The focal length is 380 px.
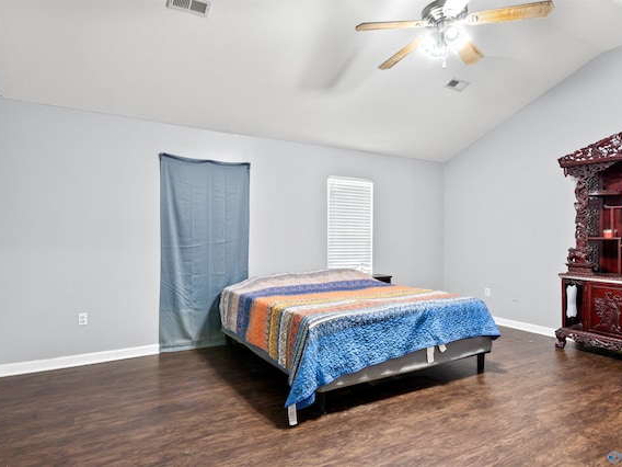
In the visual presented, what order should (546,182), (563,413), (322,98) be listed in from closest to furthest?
(563,413), (322,98), (546,182)

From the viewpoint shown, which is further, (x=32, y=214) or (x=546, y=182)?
(x=546, y=182)

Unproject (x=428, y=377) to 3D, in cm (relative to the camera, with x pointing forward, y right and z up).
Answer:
(338, 103, -126)

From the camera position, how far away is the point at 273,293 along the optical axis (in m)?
3.73

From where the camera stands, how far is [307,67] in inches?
145

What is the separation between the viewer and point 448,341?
3189 mm

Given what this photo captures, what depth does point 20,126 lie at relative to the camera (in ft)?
11.1

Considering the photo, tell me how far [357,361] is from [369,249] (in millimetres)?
2899

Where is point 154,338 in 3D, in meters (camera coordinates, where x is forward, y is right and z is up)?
(3.99, -1.64, -1.10)

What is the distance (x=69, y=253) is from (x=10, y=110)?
1.37 m

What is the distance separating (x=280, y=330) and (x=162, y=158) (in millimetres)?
2310

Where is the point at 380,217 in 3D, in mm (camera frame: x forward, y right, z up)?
(5607, 1011, 231)

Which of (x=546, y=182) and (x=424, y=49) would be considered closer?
(x=424, y=49)

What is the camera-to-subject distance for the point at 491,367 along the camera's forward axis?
362 cm

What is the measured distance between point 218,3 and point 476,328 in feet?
11.1

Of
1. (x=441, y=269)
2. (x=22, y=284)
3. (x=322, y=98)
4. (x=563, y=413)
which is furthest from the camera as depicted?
(x=441, y=269)

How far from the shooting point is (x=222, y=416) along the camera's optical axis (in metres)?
2.60

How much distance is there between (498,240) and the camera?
5.45 m

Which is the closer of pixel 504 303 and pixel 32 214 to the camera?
pixel 32 214

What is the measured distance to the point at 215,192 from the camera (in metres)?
4.26

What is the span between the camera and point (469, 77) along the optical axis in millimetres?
4332

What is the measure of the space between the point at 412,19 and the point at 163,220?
305 cm

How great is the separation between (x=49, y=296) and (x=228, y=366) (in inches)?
69.9
